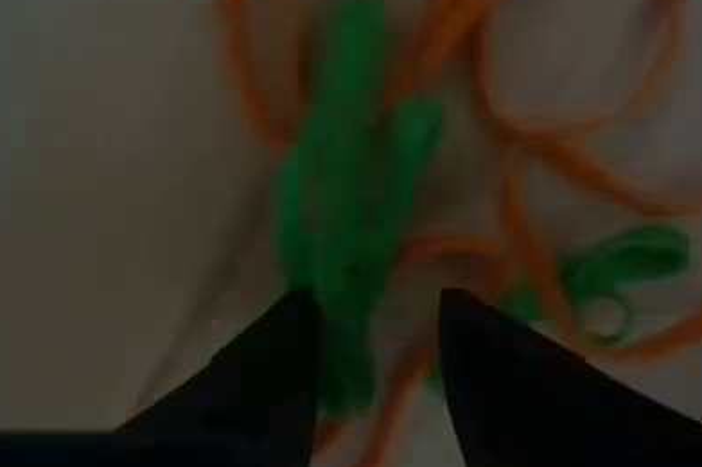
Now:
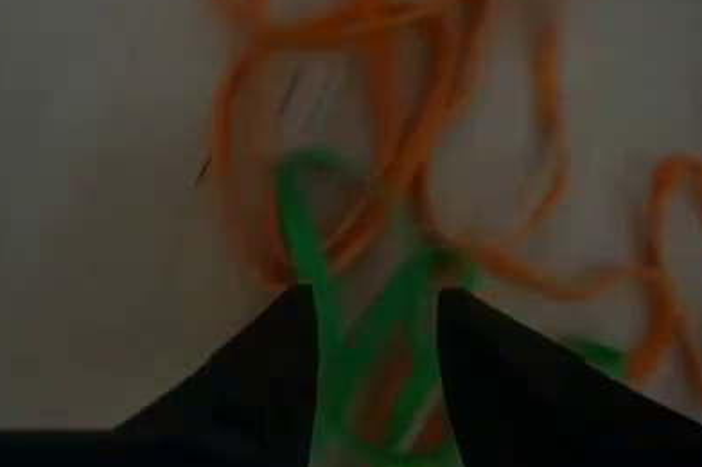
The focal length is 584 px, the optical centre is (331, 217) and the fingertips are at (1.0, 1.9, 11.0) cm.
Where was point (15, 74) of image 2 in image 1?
out of view
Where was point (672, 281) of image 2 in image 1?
out of view
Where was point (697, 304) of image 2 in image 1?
out of view
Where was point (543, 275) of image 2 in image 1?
[626, 182]
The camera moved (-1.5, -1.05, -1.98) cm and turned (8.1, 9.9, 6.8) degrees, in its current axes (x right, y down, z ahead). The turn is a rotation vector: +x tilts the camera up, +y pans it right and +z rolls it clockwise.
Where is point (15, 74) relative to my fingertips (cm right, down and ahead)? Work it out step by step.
Same point in image 1: out of view, so can't triangulate
Depth: about 11.1 cm
Right of the camera = (x - centre x) * depth / focal length = (15 - 331) * 11.1 / 584 = -6.0 cm
Down from the camera = (y - centre y) * depth / focal length = (74 - 217) * 11.1 / 584 = -2.7 cm
Offset = (right, down, depth) - fingertips = (-6.0, -2.7, 11.1) - (1.0, 1.9, 11.0) = (-7.0, -4.6, 0.1) cm
If I closed now, would that point be between the fingertips? no
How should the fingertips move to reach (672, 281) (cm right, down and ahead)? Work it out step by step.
Same point in image 1: out of view, so can't triangulate
Depth: about 15.9 cm
Right of the camera = (x - centre x) * depth / focal length = (672 - 331) * 15.9 / 584 = 9.3 cm
Down from the camera = (y - centre y) * depth / focal length = (281 - 217) * 15.9 / 584 = 1.7 cm
Offset = (right, down, depth) - fingertips = (9.3, 1.7, 15.9) - (1.0, 1.9, 11.0) = (8.3, -0.2, 4.9) cm
If I closed now, would that point be between the fingertips? no
